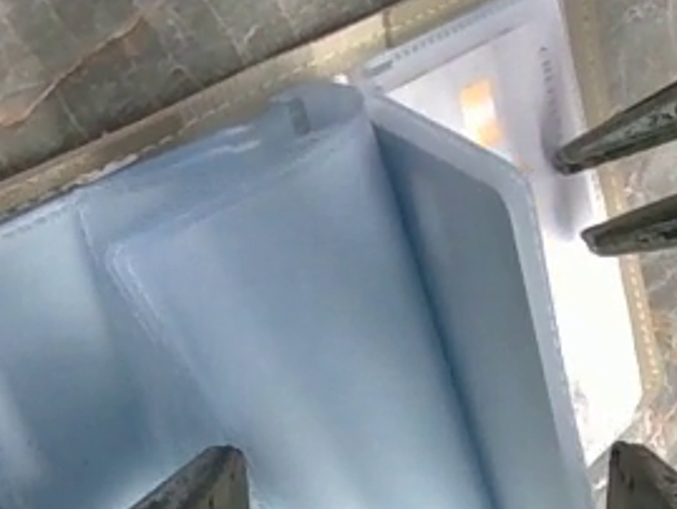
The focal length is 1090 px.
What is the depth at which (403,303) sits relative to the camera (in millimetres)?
160

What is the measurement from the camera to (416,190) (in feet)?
0.488

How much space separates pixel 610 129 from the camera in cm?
18.7

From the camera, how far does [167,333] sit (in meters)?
0.147

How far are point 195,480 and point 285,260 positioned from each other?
0.120 ft

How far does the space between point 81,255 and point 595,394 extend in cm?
13.2

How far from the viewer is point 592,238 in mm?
202

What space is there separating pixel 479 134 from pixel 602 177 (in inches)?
1.99

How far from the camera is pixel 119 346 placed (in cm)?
14.7

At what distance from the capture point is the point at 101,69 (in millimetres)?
147

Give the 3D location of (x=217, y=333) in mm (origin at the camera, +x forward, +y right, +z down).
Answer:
(149, -16, 11)

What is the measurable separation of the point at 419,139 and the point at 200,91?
0.111 feet

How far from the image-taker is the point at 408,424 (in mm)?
163

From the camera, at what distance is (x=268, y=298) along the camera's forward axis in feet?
0.496

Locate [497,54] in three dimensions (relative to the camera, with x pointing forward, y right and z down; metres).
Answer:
(0.190, 0.028, -0.035)

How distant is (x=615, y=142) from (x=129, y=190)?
0.282 feet

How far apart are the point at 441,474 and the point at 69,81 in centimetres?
7.9

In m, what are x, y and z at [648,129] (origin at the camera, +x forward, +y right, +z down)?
(0.182, 0.052, -0.021)
